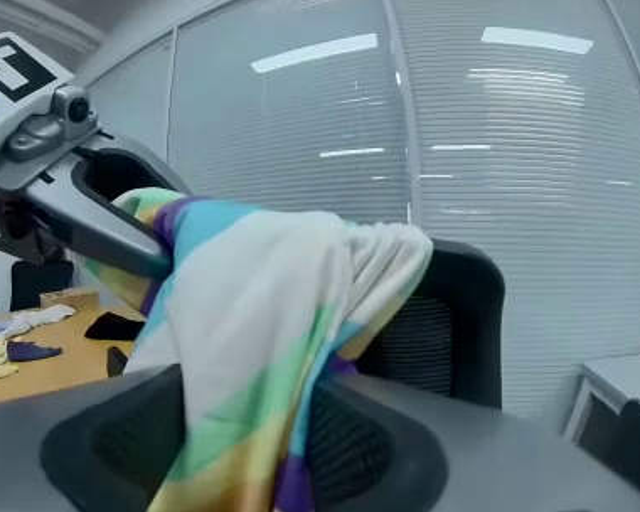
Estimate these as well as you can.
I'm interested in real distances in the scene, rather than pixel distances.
point column 91, row 83 → point column 226, row 83 length - 1268 millimetres
range to point column 91, row 83 - 1076 millimetres
range to point column 155, row 147 - 1011 millimetres
distance from camera to point column 95, row 302 - 1007 millimetres
